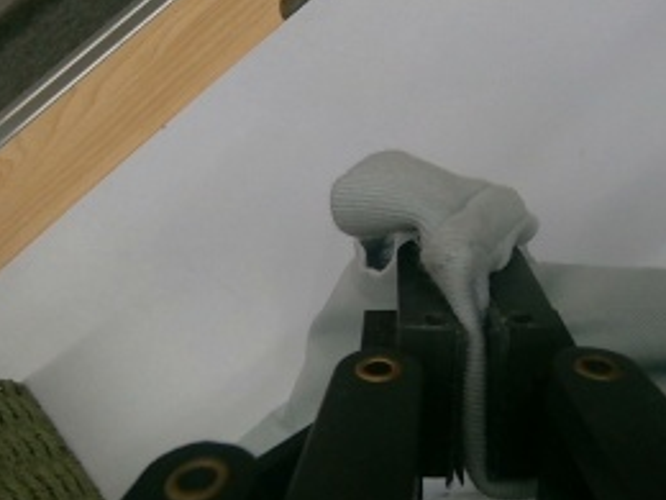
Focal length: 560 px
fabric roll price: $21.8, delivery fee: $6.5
Input: What's the camera depth reading for the spot at pixel (467, 403)? Reply in plain English.
Output: The spot at pixel (467, 403) lies at roughly 8.4 cm from the camera.
Input: How far from the camera would you say the spot at pixel (526, 124) is? Reply in plain English.
Output: The distance between the lens and the spot at pixel (526, 124) is 35.2 cm.
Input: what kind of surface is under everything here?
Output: a plain white surface
Input: Say the depth of the spot at pixel (244, 3). Reply in plain English.
Output: The photo places the spot at pixel (244, 3) at a depth of 44.3 cm.
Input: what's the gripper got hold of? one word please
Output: fabric
Input: Is the garment at (434, 216) more remote from the camera than the spot at pixel (623, 442)? (Y/N)
Output: Y.
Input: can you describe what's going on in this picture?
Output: a black gripper is pinching a bunched-up piece of pale grey fabric over a plain white surface. there's a light wood edge in the top left corner and something green and textured in the bottom left.
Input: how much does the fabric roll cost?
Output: $21.8
